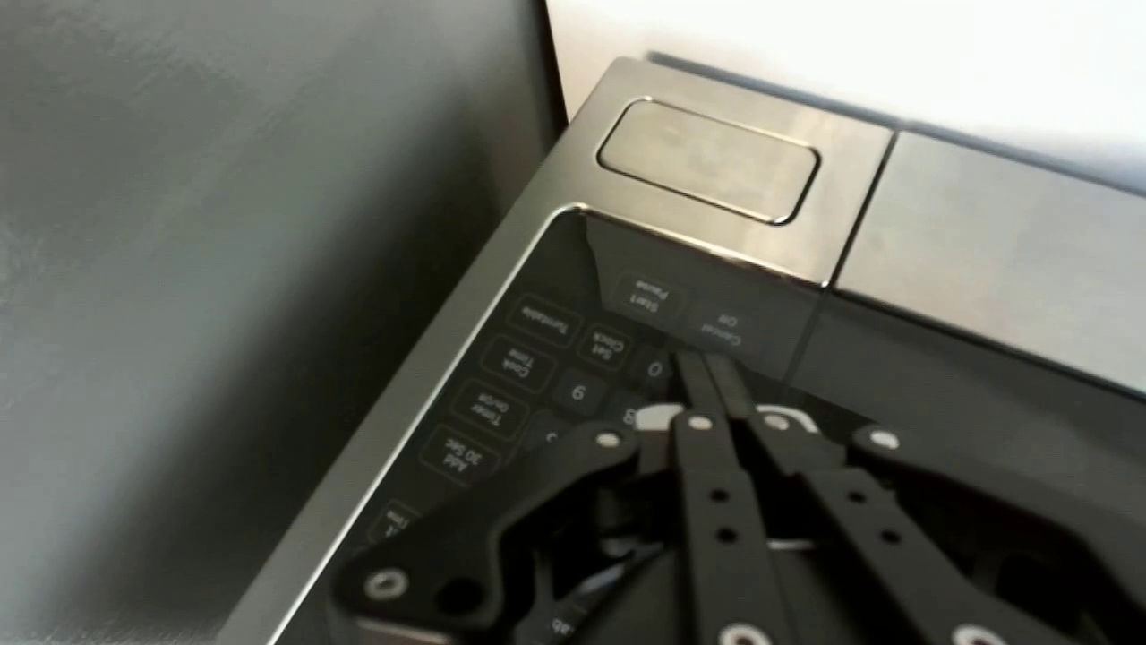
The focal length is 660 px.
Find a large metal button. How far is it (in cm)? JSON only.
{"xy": [707, 160], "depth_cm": 20.4}
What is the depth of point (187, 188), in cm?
17.9
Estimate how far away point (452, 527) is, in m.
0.096
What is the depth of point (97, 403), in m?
0.185
